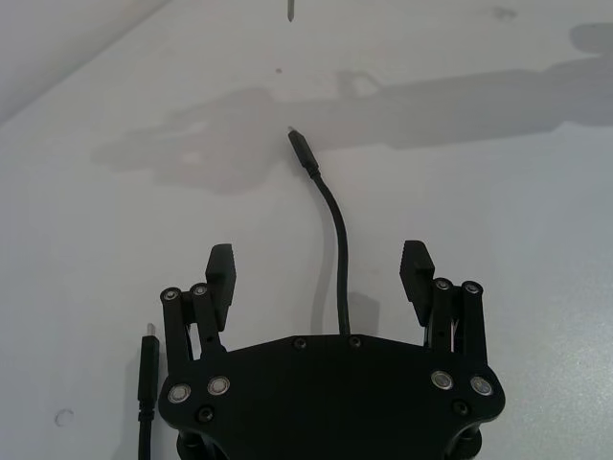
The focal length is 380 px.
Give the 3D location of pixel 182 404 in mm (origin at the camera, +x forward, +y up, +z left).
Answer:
(99, -46, 33)

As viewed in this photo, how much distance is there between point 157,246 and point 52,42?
0.862 feet

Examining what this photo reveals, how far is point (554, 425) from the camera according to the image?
0.541 feet

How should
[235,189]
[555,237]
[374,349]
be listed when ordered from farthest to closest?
1. [235,189]
2. [555,237]
3. [374,349]

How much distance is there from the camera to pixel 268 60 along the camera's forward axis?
1.111 feet

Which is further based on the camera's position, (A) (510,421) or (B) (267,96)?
(B) (267,96)

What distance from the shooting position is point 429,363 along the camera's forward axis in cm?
10.8

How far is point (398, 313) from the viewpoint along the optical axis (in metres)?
0.202

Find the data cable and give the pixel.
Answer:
(340,249)

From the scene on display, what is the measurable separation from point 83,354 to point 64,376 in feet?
0.048

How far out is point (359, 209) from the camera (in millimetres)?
241

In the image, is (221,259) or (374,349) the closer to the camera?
(374,349)

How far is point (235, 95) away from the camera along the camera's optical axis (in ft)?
1.052

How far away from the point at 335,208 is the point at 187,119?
0.529ft

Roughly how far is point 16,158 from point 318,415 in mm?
350

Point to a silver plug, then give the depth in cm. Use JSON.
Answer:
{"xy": [147, 360], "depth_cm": 19.6}

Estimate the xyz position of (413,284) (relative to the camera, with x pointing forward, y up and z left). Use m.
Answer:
(0.160, -0.022, -0.046)

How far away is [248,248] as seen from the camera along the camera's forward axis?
244mm

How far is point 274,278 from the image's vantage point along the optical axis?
0.753ft
